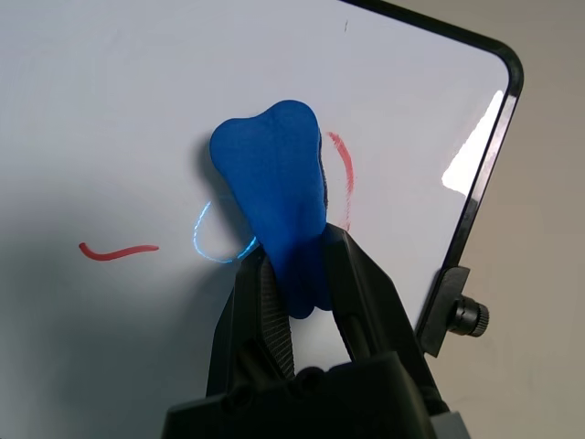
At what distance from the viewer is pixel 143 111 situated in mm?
158

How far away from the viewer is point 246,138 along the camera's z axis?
0.132 meters

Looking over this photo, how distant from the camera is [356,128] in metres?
0.163

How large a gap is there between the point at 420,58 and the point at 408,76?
10 mm

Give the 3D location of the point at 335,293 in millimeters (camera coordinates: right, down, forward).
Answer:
(13, 20, 96)

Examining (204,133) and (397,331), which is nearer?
(397,331)

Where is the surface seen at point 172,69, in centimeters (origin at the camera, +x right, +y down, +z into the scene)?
(-5.1, -6.6, 15.8)

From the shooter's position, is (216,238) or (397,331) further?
(216,238)

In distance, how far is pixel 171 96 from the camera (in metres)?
0.158

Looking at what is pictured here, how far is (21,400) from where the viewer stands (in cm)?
15.9

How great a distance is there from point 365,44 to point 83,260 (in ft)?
0.523

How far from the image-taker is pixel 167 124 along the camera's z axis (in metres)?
0.158

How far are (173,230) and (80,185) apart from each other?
0.147 ft

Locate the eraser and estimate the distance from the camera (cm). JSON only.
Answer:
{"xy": [269, 174], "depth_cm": 13.1}

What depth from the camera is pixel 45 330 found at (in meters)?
0.159

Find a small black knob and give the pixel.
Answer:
(471, 315)

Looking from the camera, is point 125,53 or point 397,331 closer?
point 397,331

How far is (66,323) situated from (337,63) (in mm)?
169

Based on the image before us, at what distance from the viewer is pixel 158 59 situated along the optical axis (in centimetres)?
15.7
